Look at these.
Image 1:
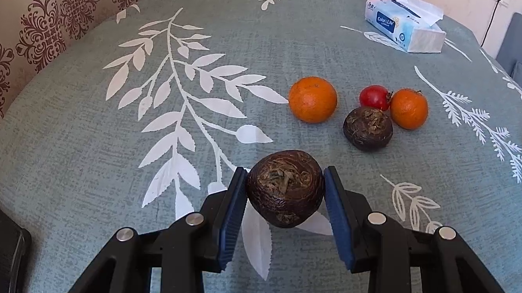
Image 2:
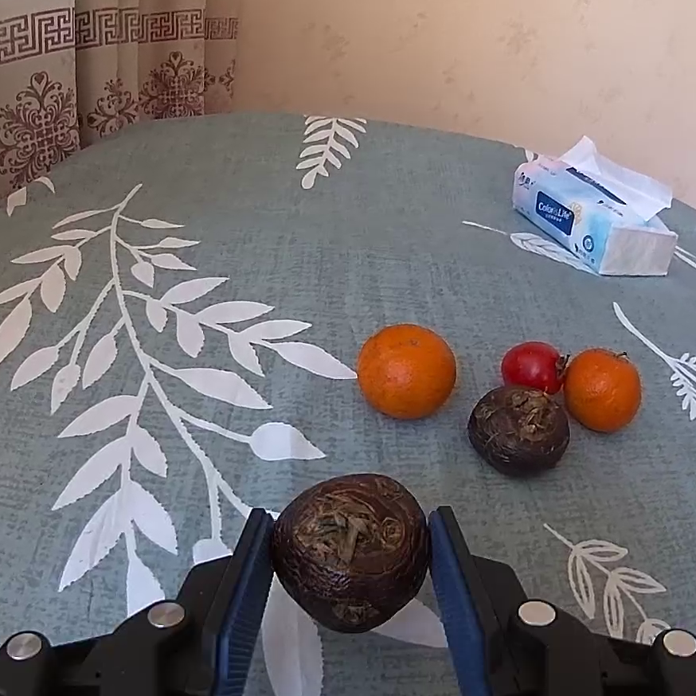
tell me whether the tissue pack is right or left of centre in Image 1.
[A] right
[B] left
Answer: A
